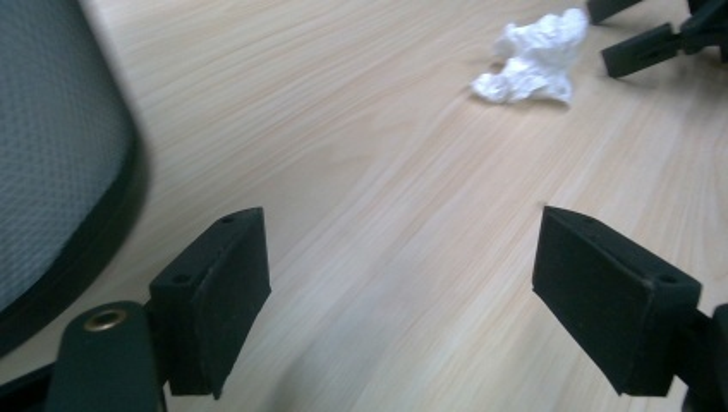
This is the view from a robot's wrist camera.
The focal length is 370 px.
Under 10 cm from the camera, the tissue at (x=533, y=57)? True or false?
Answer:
false
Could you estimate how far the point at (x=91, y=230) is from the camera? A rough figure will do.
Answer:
15 cm
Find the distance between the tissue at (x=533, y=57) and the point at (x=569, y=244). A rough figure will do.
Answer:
20 cm
